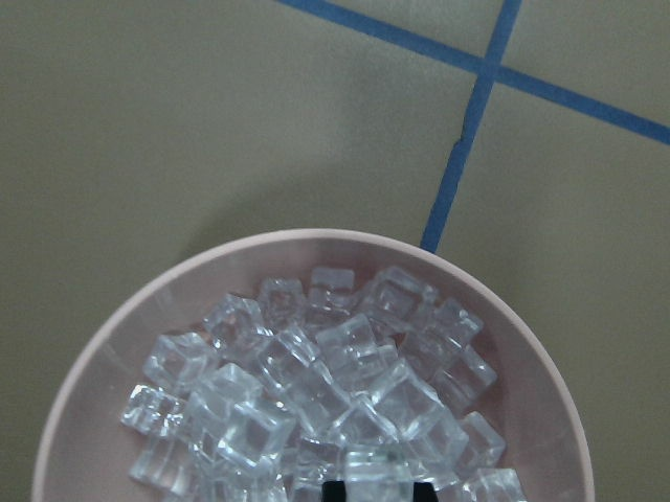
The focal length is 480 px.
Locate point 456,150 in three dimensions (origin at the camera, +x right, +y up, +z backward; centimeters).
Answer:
(7.5, 6.2, -30.0)

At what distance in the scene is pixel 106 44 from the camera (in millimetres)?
300

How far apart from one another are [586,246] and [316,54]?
8.10 inches

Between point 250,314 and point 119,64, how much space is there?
0.179m

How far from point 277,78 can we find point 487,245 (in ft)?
0.543

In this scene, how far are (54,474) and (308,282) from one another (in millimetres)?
140

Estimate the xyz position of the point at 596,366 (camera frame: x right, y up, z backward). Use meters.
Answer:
(0.158, -0.071, -0.294)

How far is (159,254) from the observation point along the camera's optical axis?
29.1 cm

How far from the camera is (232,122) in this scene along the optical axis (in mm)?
299

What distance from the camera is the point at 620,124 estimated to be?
30.4 centimetres

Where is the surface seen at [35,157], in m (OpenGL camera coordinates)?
(-0.183, 0.056, -0.294)

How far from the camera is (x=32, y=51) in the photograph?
29.9 centimetres

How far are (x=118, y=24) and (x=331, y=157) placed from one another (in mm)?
157

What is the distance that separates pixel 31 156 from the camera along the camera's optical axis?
29.4 centimetres

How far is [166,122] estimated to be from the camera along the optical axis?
29.8 centimetres

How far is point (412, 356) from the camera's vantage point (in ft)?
0.823

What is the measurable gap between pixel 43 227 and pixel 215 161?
0.361 ft

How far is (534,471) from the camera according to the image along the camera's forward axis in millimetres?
228
